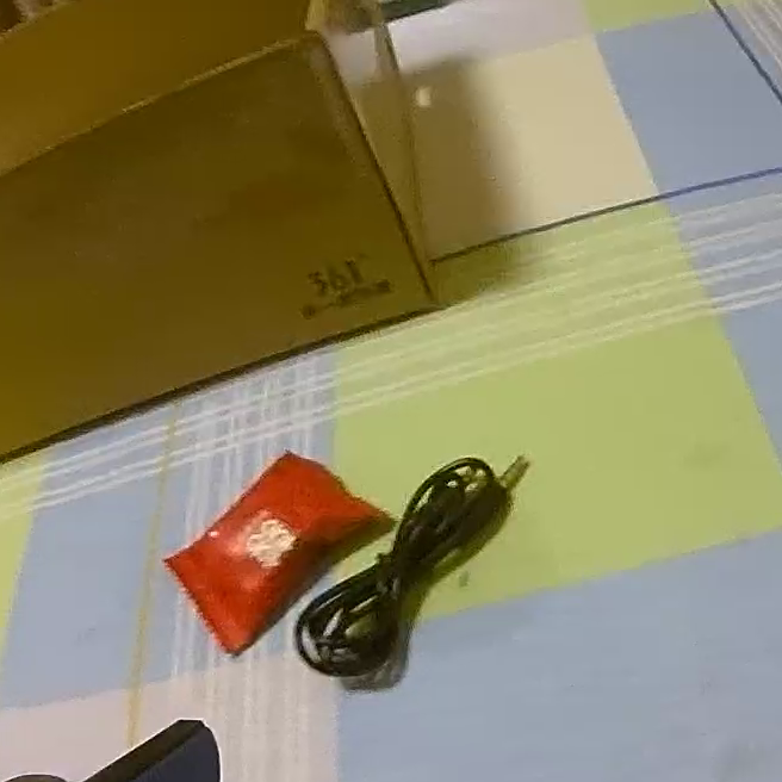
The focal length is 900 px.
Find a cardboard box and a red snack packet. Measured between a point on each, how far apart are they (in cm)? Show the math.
Cardboard box: pixel (166, 185), depth ≈ 27.8 cm
Red snack packet: pixel (272, 539), depth ≈ 27.6 cm
Difference across the image ≈ 12.9 cm
Depth difference = 27.8 − 27.6 = 0.2 cm
Straight-line distance = √(difference across the image² + depth difference²) = √(12.9² + 0.2²) = 12.9 cm
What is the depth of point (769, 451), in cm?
27.1
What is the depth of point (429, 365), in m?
0.332
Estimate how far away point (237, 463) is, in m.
0.329
